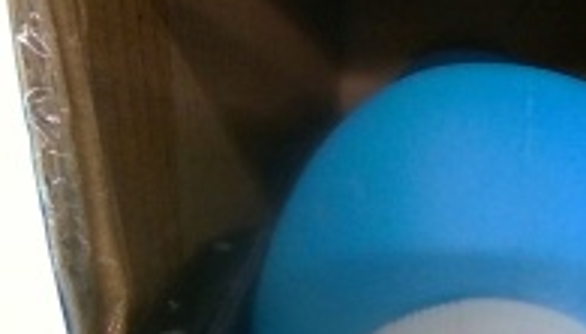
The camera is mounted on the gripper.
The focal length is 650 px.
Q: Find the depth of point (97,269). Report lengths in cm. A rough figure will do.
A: 7 cm.
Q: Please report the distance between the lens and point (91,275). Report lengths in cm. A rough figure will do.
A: 7 cm.
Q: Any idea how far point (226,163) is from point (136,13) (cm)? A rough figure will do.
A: 3 cm.
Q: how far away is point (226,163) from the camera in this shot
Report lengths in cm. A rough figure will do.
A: 10 cm.
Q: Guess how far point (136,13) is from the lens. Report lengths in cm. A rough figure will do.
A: 7 cm.
